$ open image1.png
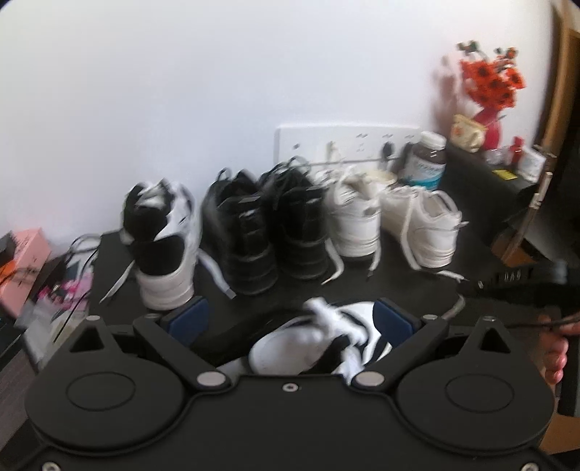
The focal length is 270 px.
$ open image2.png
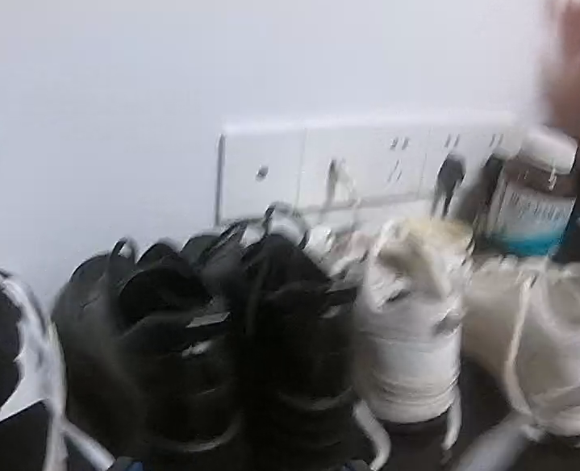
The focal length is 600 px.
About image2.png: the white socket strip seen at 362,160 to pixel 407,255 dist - 17.9 cm.
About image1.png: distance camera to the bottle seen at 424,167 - 61.6 cm.
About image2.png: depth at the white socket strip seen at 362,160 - 65.8 cm.
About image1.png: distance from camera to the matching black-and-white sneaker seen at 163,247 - 30.2 cm.
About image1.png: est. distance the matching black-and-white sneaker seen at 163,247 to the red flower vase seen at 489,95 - 81.7 cm.
